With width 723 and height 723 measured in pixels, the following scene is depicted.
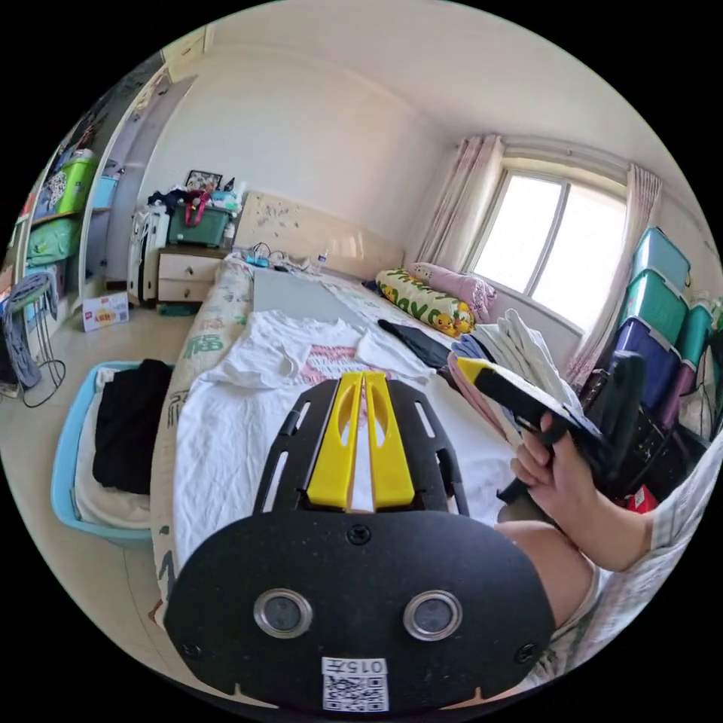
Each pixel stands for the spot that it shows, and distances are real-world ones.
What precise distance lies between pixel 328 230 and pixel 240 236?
1045mm

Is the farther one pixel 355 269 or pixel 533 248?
pixel 355 269

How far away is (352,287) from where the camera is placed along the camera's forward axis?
207.3 cm

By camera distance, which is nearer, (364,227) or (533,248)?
(533,248)

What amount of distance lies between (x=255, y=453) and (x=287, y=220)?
2561 mm

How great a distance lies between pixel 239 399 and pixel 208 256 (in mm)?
1794

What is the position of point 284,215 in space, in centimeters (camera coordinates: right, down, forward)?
(-88.5, -170.4, 191.1)

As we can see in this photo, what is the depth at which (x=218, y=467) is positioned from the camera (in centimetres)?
20.9

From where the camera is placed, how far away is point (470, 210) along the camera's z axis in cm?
193.9

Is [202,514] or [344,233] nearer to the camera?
[202,514]

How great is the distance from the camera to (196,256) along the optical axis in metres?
1.28

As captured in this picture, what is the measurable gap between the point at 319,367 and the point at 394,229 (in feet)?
9.79

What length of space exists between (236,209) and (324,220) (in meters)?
1.06

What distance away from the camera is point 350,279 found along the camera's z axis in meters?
2.70

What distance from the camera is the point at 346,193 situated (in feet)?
6.81

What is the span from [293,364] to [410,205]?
10.605ft

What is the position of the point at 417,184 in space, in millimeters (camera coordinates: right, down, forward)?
(791, -2669, 2334)

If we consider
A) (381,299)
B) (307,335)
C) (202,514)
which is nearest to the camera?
(202,514)

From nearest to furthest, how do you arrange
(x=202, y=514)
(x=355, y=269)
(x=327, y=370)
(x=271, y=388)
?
(x=202, y=514)
(x=271, y=388)
(x=327, y=370)
(x=355, y=269)

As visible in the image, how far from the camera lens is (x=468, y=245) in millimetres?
2167

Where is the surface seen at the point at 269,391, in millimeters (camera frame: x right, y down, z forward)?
(-171, 42, 365)

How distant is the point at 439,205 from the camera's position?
2.24m

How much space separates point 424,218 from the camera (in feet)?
8.28
